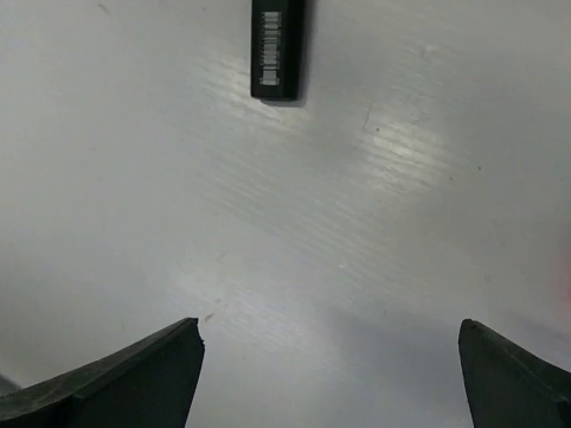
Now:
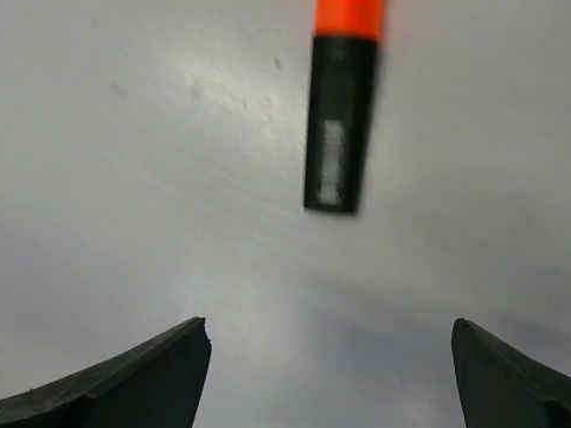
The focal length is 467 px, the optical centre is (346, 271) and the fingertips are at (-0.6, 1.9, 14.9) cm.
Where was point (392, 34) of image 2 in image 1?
out of view
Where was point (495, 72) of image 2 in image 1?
out of view
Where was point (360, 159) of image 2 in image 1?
[300, 44]
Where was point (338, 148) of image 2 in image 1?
[276, 37]
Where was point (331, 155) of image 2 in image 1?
[270, 44]
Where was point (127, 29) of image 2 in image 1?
out of view
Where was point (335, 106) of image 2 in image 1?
out of view
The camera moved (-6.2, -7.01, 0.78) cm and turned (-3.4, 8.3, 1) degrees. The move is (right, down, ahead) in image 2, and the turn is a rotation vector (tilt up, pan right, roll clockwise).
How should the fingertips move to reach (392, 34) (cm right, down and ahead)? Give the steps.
In image 1: out of view, so can't triangulate
Depth ≈ 19.7 cm
Right of the camera = (x − centre x) × depth / focal length = (392 − 346) × 19.7 / 467 = 1.9 cm
Down from the camera = (y − centre y) × depth / focal length = (34 − 271) × 19.7 / 467 = -10.0 cm
Offset = (right, down, depth) − fingertips = (1.9, -10.0, 19.7) − (-0.6, 1.9, 14.9) = (2.5, -11.9, 4.8) cm
Between the fingers? no
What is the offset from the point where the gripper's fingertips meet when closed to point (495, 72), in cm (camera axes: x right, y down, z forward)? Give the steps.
In image 1: out of view, so can't triangulate
Depth ≈ 19.4 cm
Right of the camera = (x − centre x) × depth / focal length = (495 − 346) × 19.4 / 467 = 6.2 cm
Down from the camera = (y − centre y) × depth / focal length = (72 − 271) × 19.4 / 467 = -8.3 cm
Offset = (right, down, depth) − fingertips = (6.2, -8.3, 19.4) − (-0.6, 1.9, 14.9) = (6.8, -10.2, 4.5) cm
Between the fingers? no
